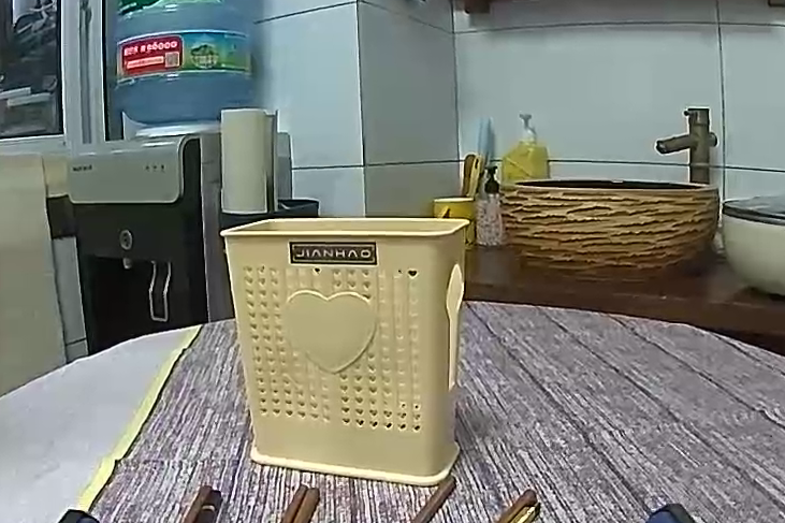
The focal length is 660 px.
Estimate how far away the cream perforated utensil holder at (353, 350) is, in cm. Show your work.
Actual size ≈ 13.7 cm
Opposite edges: (240, 352), (459, 352)
Size in pixels = 459 - 240 = 219 px
Depth = focal length · actual size / size in pixels = 660 · 13.7 / 219 = 41.3 cm
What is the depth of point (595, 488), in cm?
37.5
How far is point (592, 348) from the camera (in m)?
0.642
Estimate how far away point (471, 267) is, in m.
1.106
